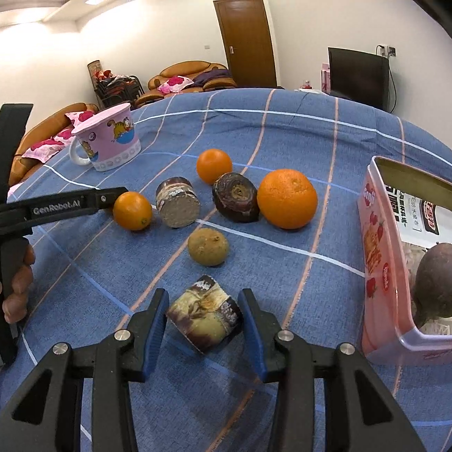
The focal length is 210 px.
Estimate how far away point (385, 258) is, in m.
0.09
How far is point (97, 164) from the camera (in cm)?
29.2
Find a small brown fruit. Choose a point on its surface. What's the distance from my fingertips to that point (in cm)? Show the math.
Where the fingertips would meet: pixel (203, 298), depth ≈ 12.9 cm
Small brown fruit: pixel (208, 246), depth ≈ 13.5 cm
Ahead = object depth − fingertip depth = 13.5 − 12.9 = 0.6 cm
Right of the fingertips ≈ 0.3 cm
Down from the fingertips ≈ -3.2 cm
Total distance = √(ahead² + right² + down²) = √(0.6² + 0.3² + (-3.2)²) = 3.3 cm
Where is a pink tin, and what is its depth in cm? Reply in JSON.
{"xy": [377, 243], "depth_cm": 10.3}
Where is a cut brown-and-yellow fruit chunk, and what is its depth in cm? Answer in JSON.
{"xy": [204, 322], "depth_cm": 9.3}
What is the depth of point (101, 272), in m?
0.16
